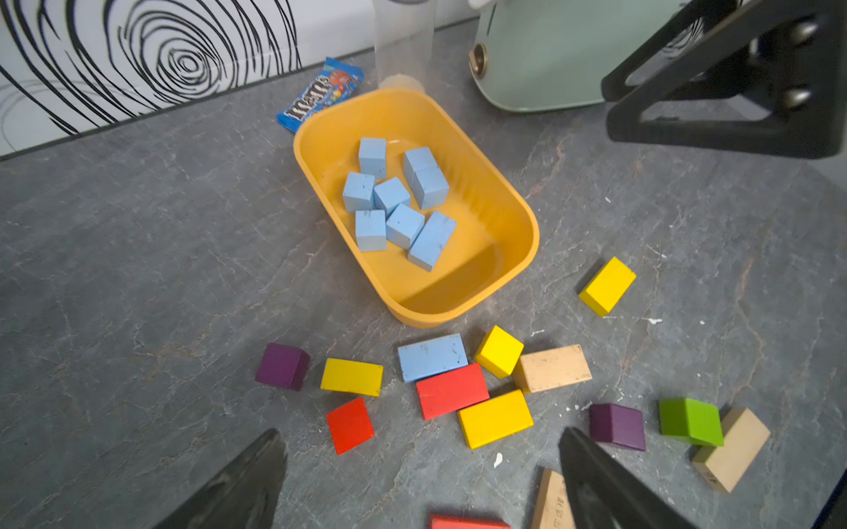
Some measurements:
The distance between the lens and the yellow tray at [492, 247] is 13.1 inches.
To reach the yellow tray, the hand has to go right.
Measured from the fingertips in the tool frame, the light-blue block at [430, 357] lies 0.3 inches to the right, 4.0 inches down and 5.6 inches forward.
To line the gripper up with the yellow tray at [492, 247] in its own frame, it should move 3.2 inches to the right and 1.8 inches down.
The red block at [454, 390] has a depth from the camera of 10.2 inches.
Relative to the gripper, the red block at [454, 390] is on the right.
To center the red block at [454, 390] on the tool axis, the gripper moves 1.1 inches to the right and 4.7 inches down.
